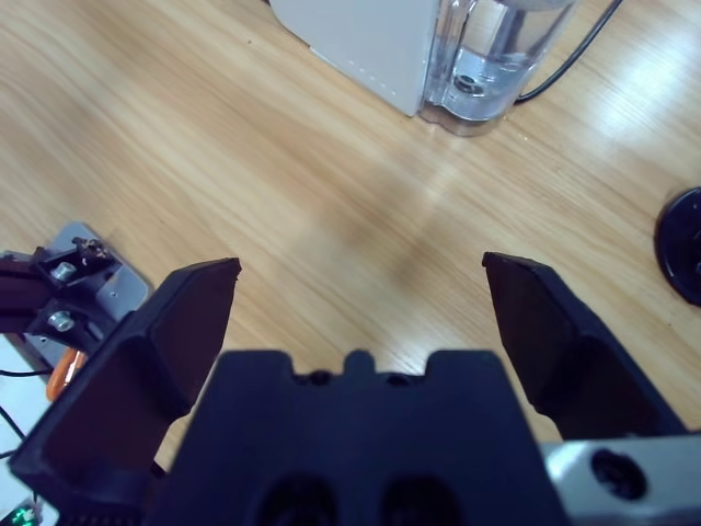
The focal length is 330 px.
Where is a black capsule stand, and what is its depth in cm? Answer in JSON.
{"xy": [686, 242], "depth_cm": 26.5}
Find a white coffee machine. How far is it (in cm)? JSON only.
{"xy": [371, 39], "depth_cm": 25.0}
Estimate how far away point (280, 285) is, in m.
0.29
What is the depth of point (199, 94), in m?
0.32
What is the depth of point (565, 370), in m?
0.08
